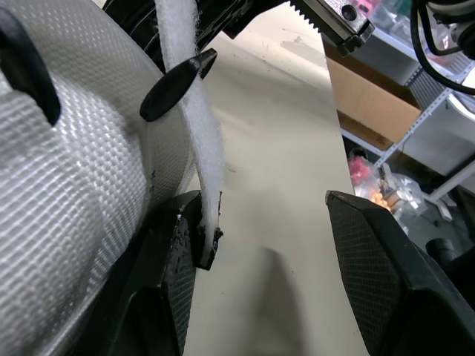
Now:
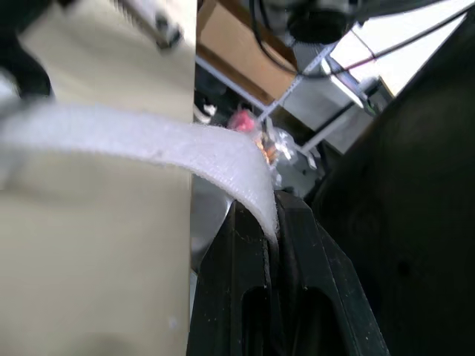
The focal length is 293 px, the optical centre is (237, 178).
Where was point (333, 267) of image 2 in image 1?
on the gripper
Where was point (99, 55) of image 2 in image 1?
[254, 95]
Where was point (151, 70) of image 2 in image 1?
[300, 106]
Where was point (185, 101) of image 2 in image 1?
[337, 136]
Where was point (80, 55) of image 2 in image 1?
[238, 95]
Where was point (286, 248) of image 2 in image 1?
on the gripper
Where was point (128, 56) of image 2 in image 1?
[278, 95]
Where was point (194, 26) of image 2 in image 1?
[328, 66]
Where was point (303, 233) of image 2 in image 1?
on the gripper
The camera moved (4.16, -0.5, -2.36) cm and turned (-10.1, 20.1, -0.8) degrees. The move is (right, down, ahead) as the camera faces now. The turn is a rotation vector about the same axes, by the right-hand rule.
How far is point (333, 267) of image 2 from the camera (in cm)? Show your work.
Same point in image 1: it moves with the camera, so can't triangulate
Depth ≈ 6.4 cm
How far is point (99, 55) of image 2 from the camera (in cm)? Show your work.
Same point in image 1: (254, 95)
Lens distortion: small
Corrected for the turn = (254, 95) rotated by (10.1, -20.1, 0.8) degrees = (147, 29)
Shift in x = 147 − 99 = 48 px
Pixels from centre = 147 − 237 = -90 px
Depth = (focal length × move right − pixels from centre × move ahead) / shift = (293 × 4.16 − (-90) × (-2.36)) / 48 = (1218.88 − 212.4) / 48 = 1006.48 / 48 = 21.0 cm
